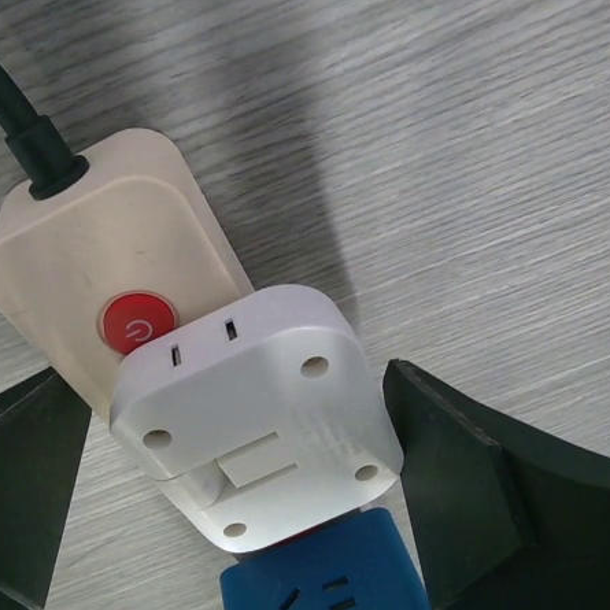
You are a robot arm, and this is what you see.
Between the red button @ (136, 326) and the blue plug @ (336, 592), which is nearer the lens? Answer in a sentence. Of the blue plug @ (336, 592) and the red button @ (136, 326), the one in front from the camera's view is the red button.
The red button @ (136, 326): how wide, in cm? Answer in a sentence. Edge to edge, the red button @ (136, 326) spans 1.6 cm.
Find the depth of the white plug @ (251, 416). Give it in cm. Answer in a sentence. From where the picture was taken, the white plug @ (251, 416) is about 10.9 cm away.
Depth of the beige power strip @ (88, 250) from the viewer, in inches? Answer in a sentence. The range from the camera to the beige power strip @ (88, 250) is 4.1 in.
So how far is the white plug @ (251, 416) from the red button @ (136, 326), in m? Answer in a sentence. A string stretched from the white plug @ (251, 416) to the red button @ (136, 326) would measure 0.030 m.
